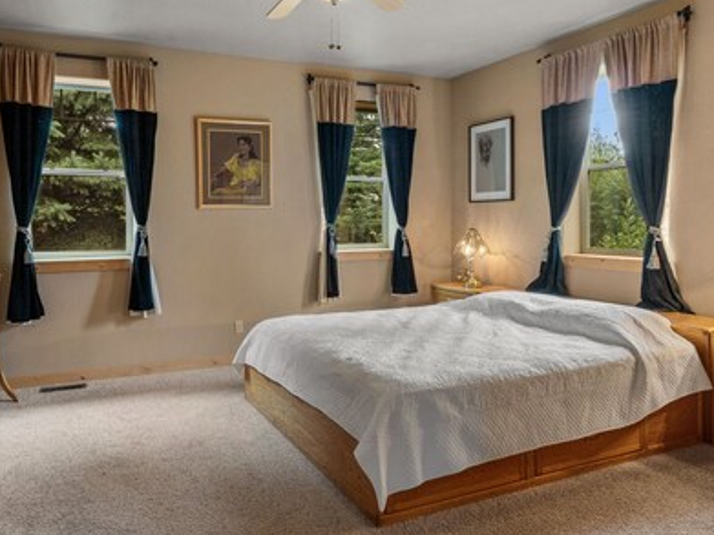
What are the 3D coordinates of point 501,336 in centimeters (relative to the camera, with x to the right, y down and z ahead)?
(82, 40, 343)

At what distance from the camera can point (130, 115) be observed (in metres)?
4.19

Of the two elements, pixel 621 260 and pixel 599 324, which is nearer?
pixel 599 324

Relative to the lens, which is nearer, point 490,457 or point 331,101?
point 490,457

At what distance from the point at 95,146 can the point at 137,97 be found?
548mm

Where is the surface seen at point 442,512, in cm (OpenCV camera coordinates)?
(35, 105, 252)

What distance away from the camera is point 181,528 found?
7.48 feet

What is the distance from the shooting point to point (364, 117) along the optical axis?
5.46 metres

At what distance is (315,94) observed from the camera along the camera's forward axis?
4972 millimetres

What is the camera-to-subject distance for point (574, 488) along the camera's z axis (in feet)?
9.20

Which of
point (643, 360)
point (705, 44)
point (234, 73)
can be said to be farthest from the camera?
point (234, 73)

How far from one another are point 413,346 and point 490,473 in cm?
78

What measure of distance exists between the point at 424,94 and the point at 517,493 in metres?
4.03

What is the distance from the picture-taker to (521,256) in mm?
5146

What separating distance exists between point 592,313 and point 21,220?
387 cm

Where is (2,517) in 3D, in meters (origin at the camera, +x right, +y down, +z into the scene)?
(-1.52, 1.07, 2.27)

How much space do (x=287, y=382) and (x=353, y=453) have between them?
0.71m

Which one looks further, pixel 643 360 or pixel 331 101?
pixel 331 101

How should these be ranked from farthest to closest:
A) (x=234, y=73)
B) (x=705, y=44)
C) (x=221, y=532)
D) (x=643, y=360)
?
(x=234, y=73) > (x=705, y=44) > (x=643, y=360) > (x=221, y=532)

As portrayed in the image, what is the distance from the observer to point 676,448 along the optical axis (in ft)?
10.9

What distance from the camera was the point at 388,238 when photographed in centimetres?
560

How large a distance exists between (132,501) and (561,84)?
13.6 feet

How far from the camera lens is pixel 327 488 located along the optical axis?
2.68 metres
